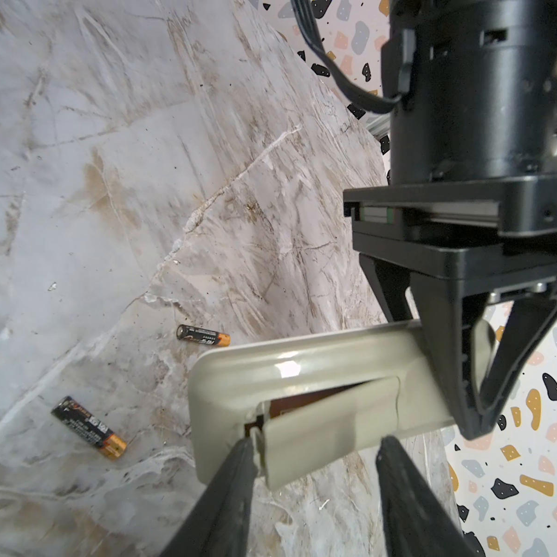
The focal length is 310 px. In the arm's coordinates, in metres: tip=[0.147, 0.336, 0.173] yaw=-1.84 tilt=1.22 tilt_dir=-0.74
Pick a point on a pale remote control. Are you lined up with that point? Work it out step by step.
Pale remote control: pixel (314, 366)
Going straight down, the gripper lands at: (267, 456)
Offset right in the image ≈ 0.005 m
Offset up in the image ≈ 0.026 m
Image right, in the arm's axes = (cos(yaw), sin(yaw)) = (cos(-1.84), sin(-1.84)) = (-0.266, -0.964)
Image up, in the arm's axes = (-sin(yaw), cos(yaw)) = (0.964, -0.266)
Move = offset right * image right + offset up * image up = 0.005 * (-0.266, -0.964) + 0.026 * (0.964, -0.266) = (0.024, -0.012) m
Goal = tip + move = (0.147, 0.336) + (0.024, -0.012) = (0.171, 0.324) m
Distance to move = sqrt(0.024^2 + (-0.012)^2) = 0.027 m
Lined up (within 0.02 m)? 0.027 >= 0.02, so no
